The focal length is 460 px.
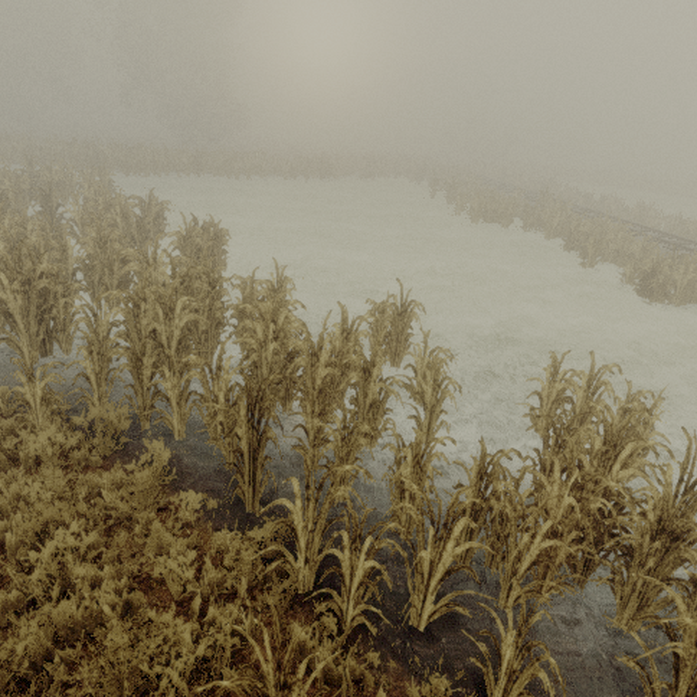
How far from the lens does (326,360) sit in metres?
6.77

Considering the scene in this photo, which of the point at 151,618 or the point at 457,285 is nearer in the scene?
the point at 151,618

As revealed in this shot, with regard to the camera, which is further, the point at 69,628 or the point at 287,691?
the point at 69,628

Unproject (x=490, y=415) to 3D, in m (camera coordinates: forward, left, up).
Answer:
(8.15, -2.50, -1.14)

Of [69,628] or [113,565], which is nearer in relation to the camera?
[69,628]

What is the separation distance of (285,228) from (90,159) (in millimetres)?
17166

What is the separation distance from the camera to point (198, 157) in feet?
101

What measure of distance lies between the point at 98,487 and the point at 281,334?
10.2 feet

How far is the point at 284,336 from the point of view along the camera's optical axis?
687 cm

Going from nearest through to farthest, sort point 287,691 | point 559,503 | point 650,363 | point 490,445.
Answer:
1. point 287,691
2. point 559,503
3. point 490,445
4. point 650,363

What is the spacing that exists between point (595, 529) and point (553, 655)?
1222 millimetres

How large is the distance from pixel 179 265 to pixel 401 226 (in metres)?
13.6

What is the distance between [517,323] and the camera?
40.9ft

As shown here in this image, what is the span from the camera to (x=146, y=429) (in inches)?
273

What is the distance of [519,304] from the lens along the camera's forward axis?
13.9 metres

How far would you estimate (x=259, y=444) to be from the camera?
524 centimetres

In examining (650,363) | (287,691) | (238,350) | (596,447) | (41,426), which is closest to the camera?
(287,691)

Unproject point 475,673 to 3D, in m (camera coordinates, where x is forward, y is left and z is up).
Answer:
(4.31, -1.13, -2.83)

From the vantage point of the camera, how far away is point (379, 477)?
6.47m

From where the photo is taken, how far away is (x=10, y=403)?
723 cm
